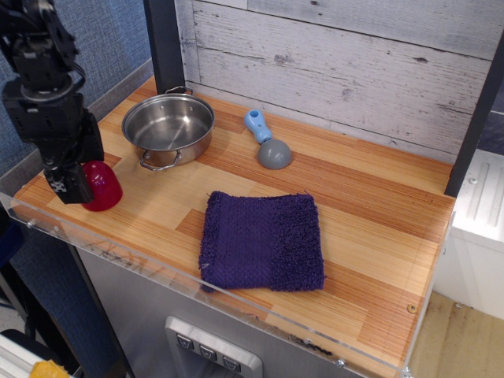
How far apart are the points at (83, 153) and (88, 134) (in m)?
0.028
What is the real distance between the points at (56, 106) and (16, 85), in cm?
3.8
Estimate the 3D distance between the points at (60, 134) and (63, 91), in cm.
4.3
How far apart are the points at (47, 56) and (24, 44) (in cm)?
2.5
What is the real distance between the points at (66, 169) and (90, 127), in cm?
6.6
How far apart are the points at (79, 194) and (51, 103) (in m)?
0.095
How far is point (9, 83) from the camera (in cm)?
39.1
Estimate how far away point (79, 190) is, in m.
0.423
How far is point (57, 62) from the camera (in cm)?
37.2
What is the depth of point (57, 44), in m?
0.351
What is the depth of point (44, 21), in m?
0.335
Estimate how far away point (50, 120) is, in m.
0.395
